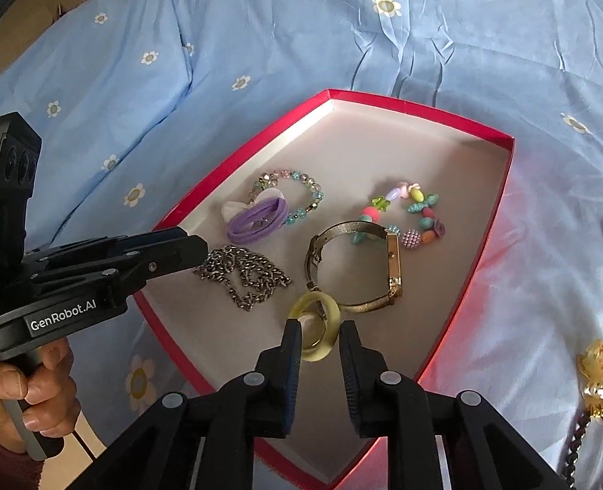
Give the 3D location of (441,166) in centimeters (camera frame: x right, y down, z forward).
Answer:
(11.5, -6.7, 19.4)

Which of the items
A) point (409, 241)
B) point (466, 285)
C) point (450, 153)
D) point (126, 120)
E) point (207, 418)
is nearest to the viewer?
point (207, 418)

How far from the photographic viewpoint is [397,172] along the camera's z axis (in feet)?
0.664

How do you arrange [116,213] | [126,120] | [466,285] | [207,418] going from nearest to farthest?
1. [207,418]
2. [466,285]
3. [116,213]
4. [126,120]

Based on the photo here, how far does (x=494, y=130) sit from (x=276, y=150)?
0.683 ft

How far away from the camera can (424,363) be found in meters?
0.100

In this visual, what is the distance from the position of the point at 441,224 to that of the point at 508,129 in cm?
15.1

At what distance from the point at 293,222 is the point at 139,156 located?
0.450 meters

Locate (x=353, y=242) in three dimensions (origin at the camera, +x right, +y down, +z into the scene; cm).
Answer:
(3.4, -0.1, 17.1)

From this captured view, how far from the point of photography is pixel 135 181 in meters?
0.391

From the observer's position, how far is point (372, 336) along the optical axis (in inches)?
5.24

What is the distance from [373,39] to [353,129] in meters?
0.231

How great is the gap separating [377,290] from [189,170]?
295 millimetres

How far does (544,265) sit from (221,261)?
225 millimetres

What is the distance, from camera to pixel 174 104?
0.567 meters

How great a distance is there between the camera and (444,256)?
148mm

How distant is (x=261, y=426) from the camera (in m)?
0.062

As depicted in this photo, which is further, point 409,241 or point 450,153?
point 450,153

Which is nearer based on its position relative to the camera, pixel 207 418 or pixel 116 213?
pixel 207 418

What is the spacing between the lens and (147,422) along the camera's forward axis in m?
0.053

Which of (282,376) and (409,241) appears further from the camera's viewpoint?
(409,241)

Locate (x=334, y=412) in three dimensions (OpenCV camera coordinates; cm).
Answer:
(1.5, 8.3, 11.4)

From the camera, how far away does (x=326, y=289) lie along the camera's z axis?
0.157m
